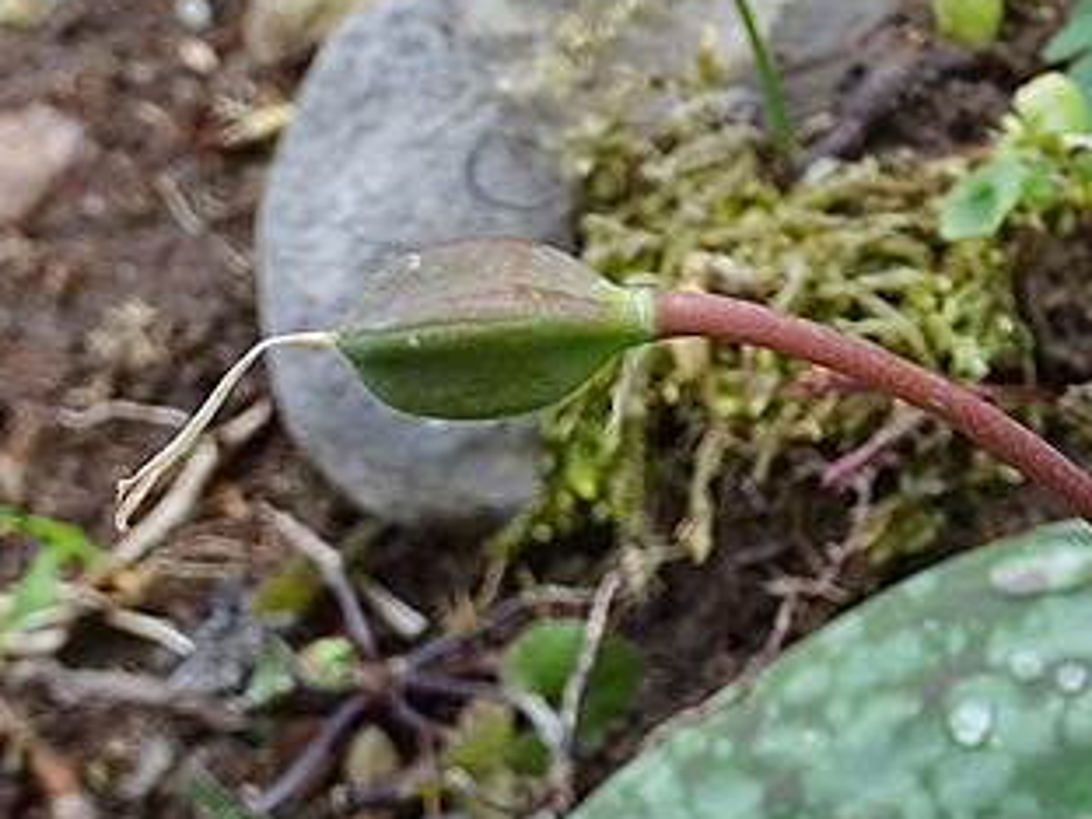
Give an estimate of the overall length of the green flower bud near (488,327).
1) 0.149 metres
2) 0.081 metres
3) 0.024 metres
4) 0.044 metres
3) 0.024 metres
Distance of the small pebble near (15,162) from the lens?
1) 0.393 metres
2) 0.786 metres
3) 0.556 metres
1) 0.393 metres
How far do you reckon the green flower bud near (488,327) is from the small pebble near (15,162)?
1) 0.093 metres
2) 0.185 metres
2) 0.185 metres
